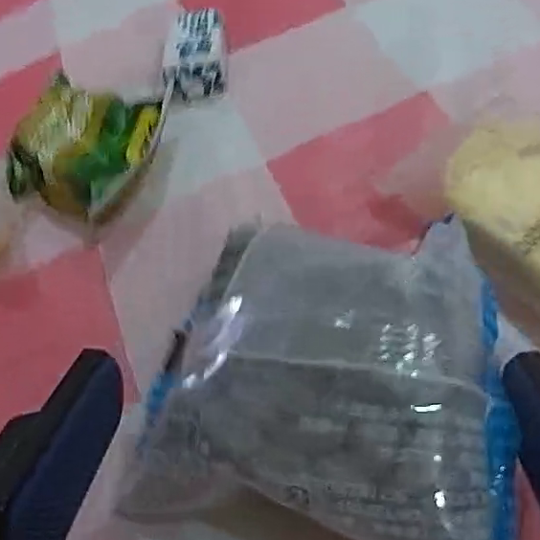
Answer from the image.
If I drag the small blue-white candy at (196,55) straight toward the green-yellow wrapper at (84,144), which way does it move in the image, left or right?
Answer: left
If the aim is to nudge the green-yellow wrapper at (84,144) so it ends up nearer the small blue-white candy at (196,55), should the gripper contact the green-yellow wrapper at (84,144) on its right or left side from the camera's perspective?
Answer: left
